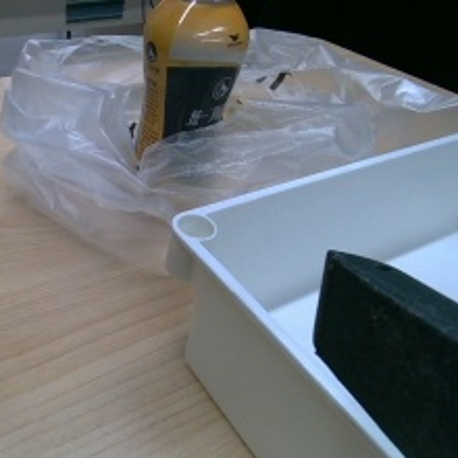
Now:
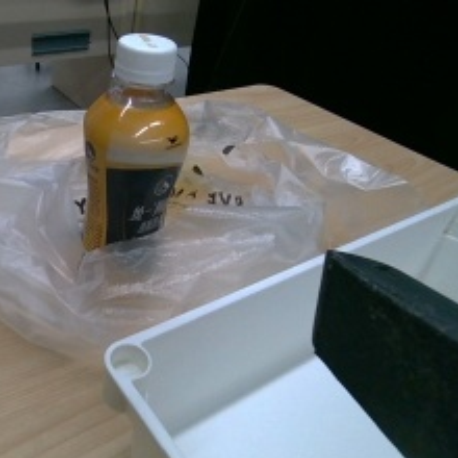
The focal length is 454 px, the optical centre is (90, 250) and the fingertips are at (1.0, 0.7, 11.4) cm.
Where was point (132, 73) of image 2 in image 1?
out of view
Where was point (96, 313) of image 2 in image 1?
[162, 189]
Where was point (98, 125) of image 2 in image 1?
[161, 25]
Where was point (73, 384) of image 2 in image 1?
[128, 283]
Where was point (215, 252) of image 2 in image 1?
[276, 140]
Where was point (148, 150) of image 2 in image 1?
[209, 49]
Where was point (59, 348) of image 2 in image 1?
[116, 247]
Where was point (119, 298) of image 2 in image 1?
[184, 177]
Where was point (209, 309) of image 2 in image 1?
[272, 191]
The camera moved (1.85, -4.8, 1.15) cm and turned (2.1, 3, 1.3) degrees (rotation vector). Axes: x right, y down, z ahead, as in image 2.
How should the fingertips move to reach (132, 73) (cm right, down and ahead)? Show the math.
Match in image 1: out of view, so can't triangulate
Depth ≈ 21.8 cm
Right of the camera = (x - centre x) × depth / focal length = (132 - 90) × 21.8 / 454 = 2.0 cm
Down from the camera = (y - centre y) × depth / focal length = (73 - 250) × 21.8 / 454 = -8.5 cm
Offset = (right, down, depth) - fingertips = (2.0, -8.5, 21.8) - (1.0, 0.7, 11.4) = (1.0, -9.2, 10.4) cm
Would closing now pinch that exact spot? no
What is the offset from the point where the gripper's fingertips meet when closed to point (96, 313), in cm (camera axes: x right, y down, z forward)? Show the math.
Match in image 1: (162, 189)
Lens distortion: small
Without the rotation = (162, 189) rotated by (-2.1, -3, -1.3) degrees = (136, 205)
Disparity in y = 205 - 313 = -108 px
Pixels from centre = 205 - 250 = -45 px
Depth = (focal length × move down - pixels from centre × move ahead) / disparity = (454 × (-4.8) - (-45) × 1.15) / (-108) = (-2179.2 - (-51.75)) / (-108) = -2127.45 / (-108) = 19.7 cm
Right of the camera = (x - centre x) × depth / focal length = (96 - 90) × 19.7 / 454 = 0.3 cm
Down from the camera = (y - centre y) × depth / focal length = (313 - 250) × 19.7 / 454 = 2.7 cm
Offset = (right, down, depth) - fingertips = (0.3, 2.7, 19.7) - (1.0, 0.7, 11.4) = (-0.7, 2.0, 8.3) cm
Would closing now pinch that exact spot? no
